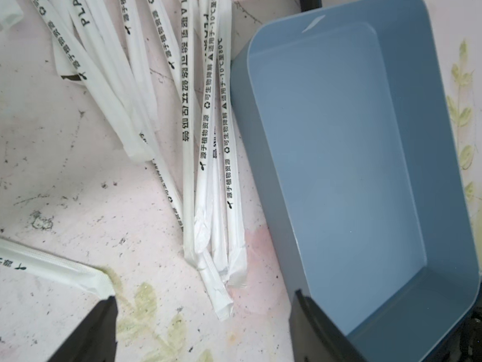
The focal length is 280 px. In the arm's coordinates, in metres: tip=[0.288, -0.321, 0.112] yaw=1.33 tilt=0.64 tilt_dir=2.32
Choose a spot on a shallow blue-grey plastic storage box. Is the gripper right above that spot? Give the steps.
Shallow blue-grey plastic storage box: at (351, 155)
Where the gripper would land: (151, 248)
Error right in the picture ≈ 0.175 m
Error up in the picture ≈ 0.059 m
Picture right, in the arm's axes = (cos(yaw), sin(yaw)) = (cos(1.33), sin(1.33)) = (0.238, 0.971)
Picture up, in the arm's axes = (-sin(yaw), cos(yaw)) = (-0.971, 0.238)
Move = error right · picture right + error up · picture up = 0.175 · (0.238, 0.971) + 0.059 · (-0.971, 0.238) = (-0.016, 0.184) m
New position = tip + move = (0.288, -0.321) + (-0.016, 0.184) = (0.272, -0.137) m
Distance to move = √((-0.016)² + 0.184²) = 0.185 m
Lined up (within 0.02 m)? 0.185 ≥ 0.02, so no
